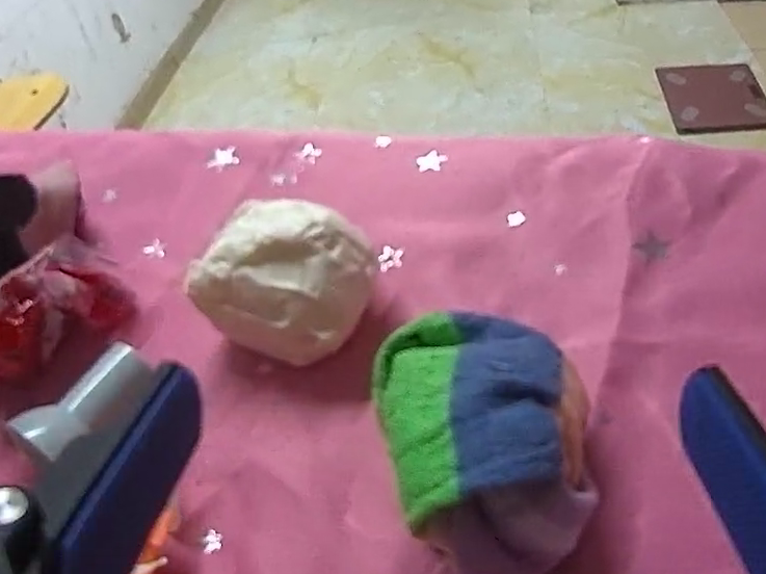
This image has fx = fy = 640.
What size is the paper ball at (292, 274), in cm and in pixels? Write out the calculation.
True size ≈ 5.0 cm
Edge pixels: (235, 343), (341, 216)
Size in pixels = sqrt((341 - 235)^2 + (343 - 216)^2) = 165 px
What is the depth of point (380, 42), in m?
1.903
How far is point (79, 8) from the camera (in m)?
1.526
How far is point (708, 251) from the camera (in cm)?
18.8
